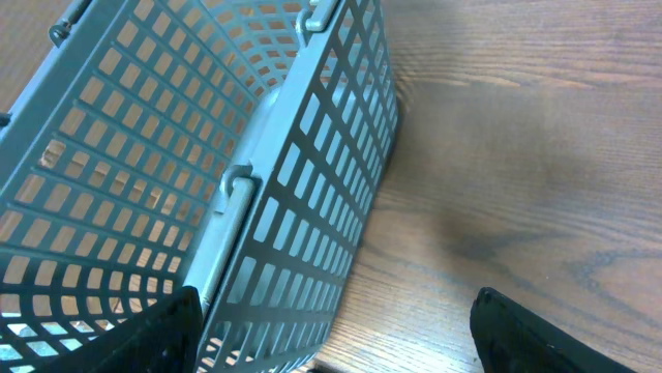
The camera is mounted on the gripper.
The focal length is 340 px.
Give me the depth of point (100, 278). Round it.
36 cm.
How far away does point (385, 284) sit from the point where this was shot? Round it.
About 39 cm from the camera.
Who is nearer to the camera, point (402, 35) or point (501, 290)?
Point (501, 290) is closer.
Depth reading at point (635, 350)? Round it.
It's about 29 cm away.
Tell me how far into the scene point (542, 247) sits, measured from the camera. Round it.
35 cm.
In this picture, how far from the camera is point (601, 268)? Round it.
That's 32 cm.
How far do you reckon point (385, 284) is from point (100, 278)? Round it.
Just about 31 cm.
